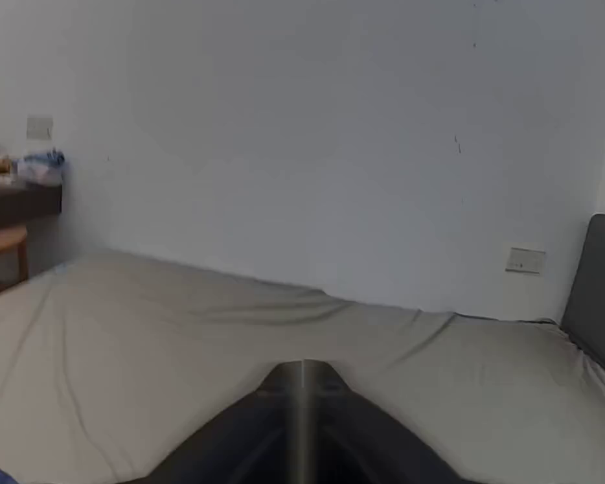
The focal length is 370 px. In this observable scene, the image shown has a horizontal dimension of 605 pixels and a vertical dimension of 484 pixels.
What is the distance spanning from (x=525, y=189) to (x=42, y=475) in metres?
1.64

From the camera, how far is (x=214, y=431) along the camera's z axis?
80 mm

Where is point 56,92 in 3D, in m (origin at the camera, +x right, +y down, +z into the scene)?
(-1.126, -0.652, 1.342)

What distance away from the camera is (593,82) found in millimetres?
1120

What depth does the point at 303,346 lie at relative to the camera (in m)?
1.03

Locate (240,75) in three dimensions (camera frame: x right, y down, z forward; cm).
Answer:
(-23.2, -61.9, 127.0)

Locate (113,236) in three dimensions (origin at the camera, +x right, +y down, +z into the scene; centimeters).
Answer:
(-82.3, -0.8, 147.2)

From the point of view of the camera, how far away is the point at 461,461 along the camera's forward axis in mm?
633

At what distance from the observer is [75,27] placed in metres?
1.26

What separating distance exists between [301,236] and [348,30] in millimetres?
798

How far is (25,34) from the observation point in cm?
128.5

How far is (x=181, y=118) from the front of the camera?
52.20 inches

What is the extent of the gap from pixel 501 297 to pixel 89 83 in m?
1.97

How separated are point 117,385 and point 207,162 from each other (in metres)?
0.90

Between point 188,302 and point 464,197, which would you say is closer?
point 188,302

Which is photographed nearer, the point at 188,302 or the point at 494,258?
the point at 188,302

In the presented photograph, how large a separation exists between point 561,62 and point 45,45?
2294mm

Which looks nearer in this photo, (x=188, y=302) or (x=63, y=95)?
(x=188, y=302)

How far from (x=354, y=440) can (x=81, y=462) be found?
647 millimetres

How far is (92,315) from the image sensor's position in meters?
0.94

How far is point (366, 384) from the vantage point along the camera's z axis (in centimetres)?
88.6
